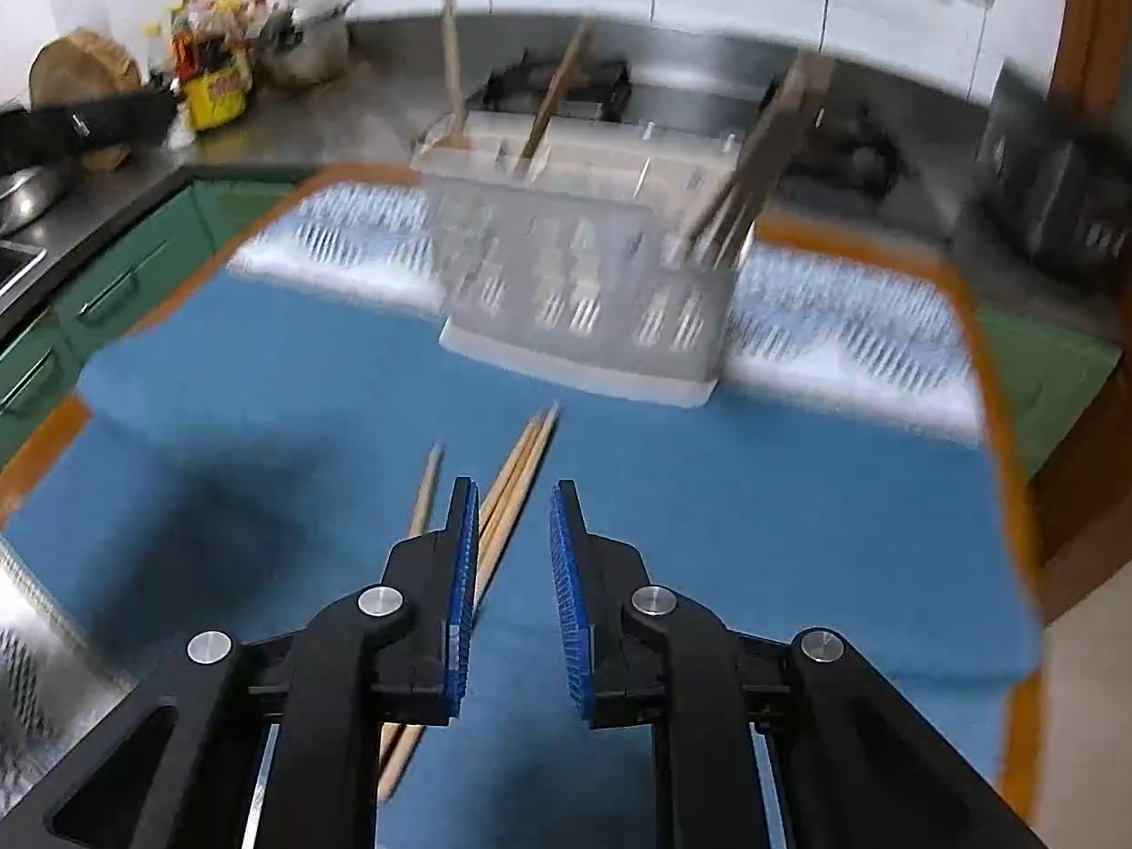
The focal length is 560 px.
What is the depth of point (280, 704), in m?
0.07
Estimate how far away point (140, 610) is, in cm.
25.6
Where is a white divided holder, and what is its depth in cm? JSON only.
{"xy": [566, 274], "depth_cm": 31.2}
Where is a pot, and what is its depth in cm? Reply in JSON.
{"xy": [305, 41], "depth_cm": 93.3}
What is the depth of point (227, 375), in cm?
38.5
